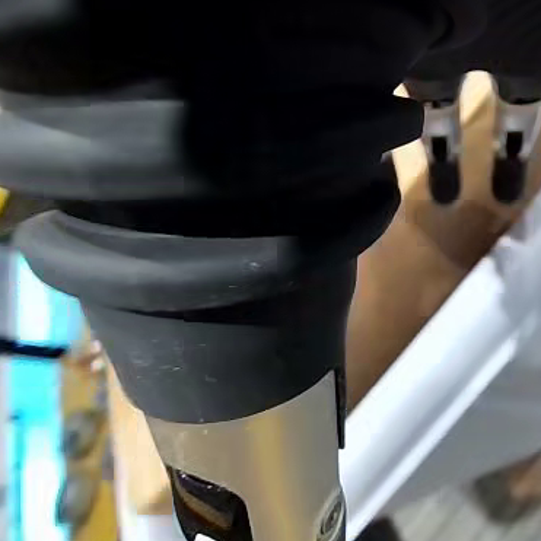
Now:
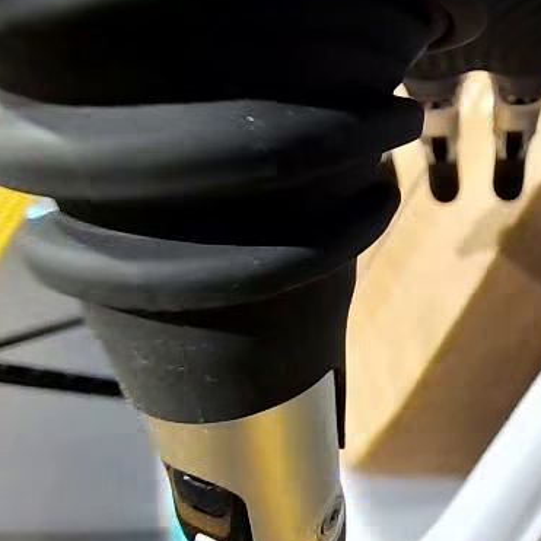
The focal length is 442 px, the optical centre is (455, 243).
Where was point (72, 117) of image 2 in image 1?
on the gripper
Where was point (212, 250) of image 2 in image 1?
on the gripper
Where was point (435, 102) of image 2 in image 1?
on the gripper
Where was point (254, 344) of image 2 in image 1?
on the gripper
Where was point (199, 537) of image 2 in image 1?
on the gripper
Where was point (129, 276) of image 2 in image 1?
on the gripper
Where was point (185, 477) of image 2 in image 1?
on the gripper
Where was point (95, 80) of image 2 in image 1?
on the gripper
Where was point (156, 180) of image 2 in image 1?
on the gripper
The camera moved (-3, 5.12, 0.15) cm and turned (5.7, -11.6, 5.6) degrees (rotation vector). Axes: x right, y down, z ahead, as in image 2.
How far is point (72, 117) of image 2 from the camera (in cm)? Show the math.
In image 1: it moves with the camera, so can't triangulate
Depth ~ 4.4 cm
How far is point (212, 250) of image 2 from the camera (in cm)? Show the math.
In image 1: it moves with the camera, so can't triangulate
Depth ~ 5.2 cm
